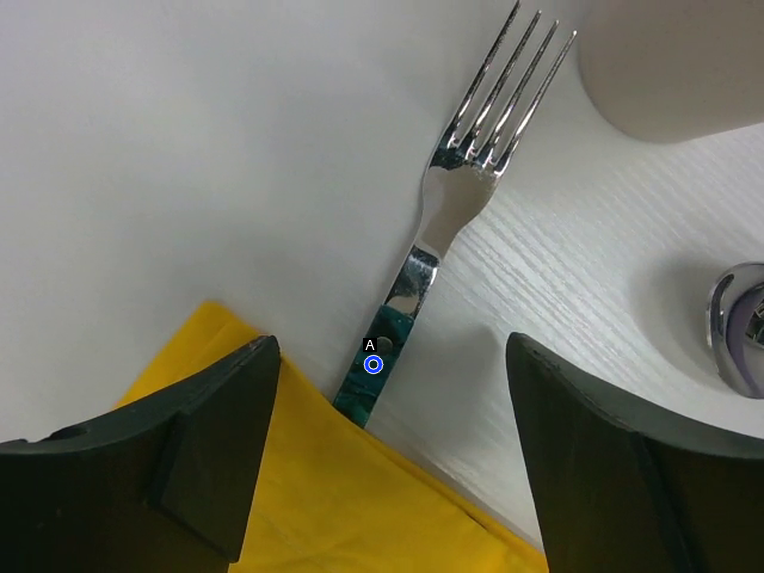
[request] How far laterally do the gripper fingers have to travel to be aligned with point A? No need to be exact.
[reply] left 6 mm
